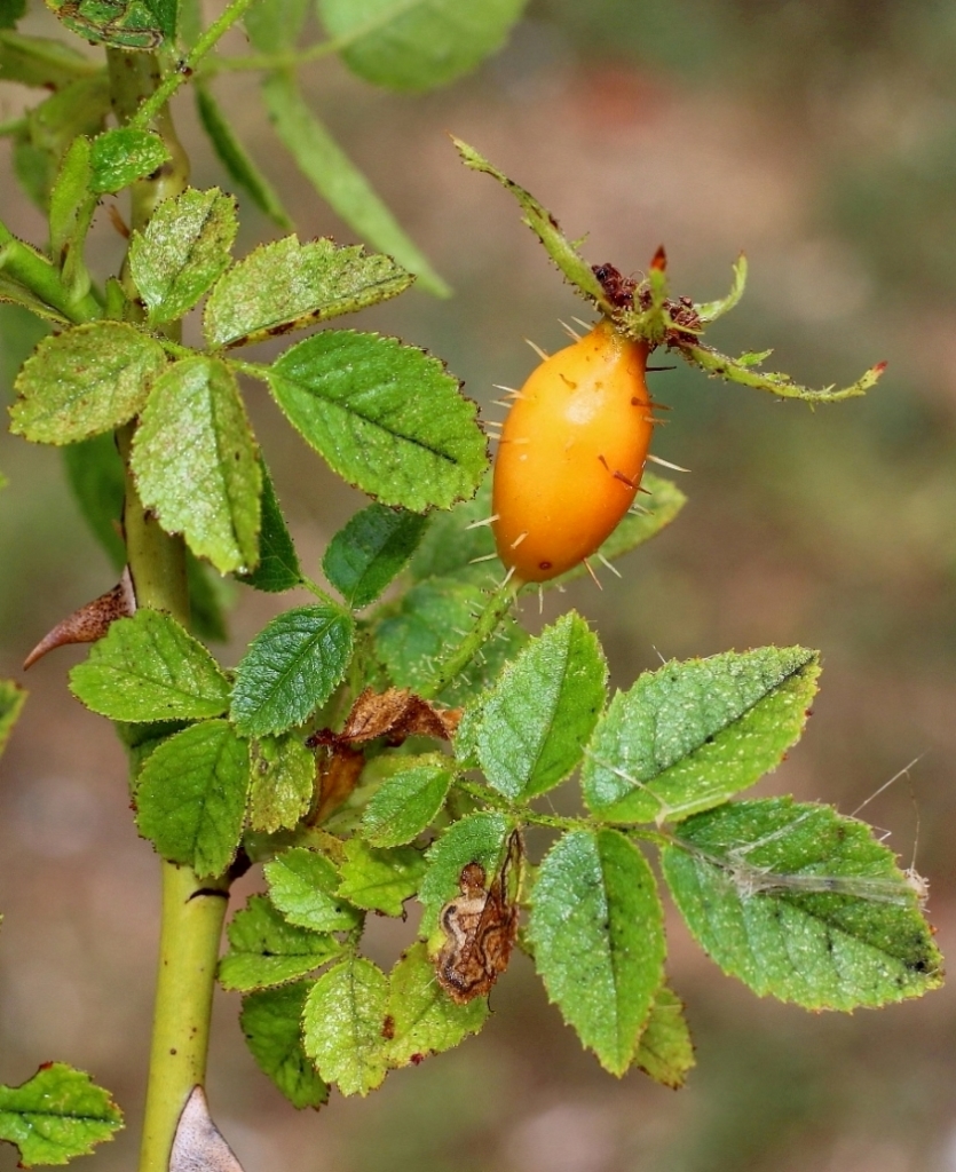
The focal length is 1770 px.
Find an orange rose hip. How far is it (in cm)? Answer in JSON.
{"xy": [571, 454], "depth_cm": 12.0}
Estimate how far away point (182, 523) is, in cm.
10.8
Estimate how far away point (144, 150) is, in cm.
11.5
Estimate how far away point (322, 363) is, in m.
0.117
